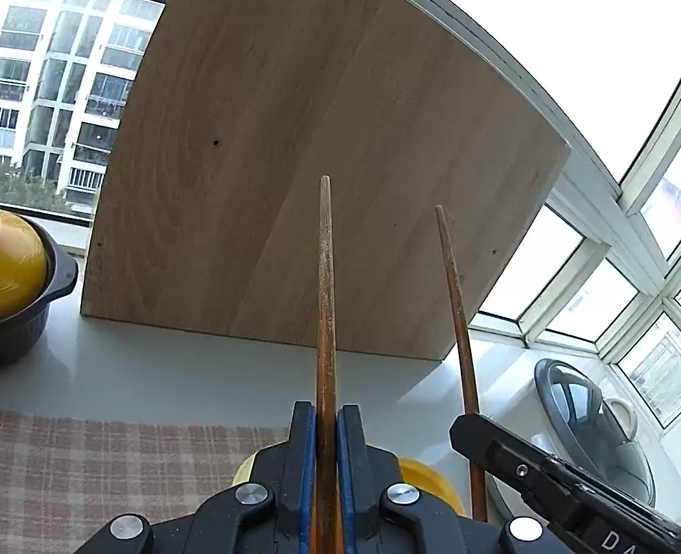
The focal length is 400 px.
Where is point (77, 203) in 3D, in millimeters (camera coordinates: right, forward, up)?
(-328, 419, 101)

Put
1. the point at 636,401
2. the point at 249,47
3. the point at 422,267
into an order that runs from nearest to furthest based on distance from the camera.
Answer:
the point at 249,47, the point at 422,267, the point at 636,401

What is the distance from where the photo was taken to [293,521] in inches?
2.72

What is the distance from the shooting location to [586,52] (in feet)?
1.773

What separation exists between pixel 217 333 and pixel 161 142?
0.226 meters

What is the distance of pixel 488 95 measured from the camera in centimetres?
41.6

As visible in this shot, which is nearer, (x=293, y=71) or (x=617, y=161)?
(x=293, y=71)

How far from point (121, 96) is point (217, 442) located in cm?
38.6

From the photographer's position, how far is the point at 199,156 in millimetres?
332

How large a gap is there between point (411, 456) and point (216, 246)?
0.328 metres

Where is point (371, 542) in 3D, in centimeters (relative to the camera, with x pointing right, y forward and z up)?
(0.7, 6.6, -5.2)

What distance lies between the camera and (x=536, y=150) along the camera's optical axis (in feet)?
1.618

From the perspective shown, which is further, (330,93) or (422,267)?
(422,267)

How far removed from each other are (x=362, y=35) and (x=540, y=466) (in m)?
0.364

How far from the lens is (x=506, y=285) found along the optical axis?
0.872 m

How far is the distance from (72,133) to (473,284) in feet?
1.919

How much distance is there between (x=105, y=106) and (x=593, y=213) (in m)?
0.848

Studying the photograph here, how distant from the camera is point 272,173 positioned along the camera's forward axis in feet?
1.212

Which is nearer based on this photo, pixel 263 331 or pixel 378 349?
pixel 263 331

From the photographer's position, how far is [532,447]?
5.37 inches

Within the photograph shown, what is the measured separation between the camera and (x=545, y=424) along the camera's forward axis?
1.259 ft

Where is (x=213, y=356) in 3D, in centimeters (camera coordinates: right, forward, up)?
(-13.8, 41.2, -8.5)

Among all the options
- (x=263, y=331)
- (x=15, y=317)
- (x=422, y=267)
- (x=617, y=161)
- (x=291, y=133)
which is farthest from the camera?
(x=617, y=161)
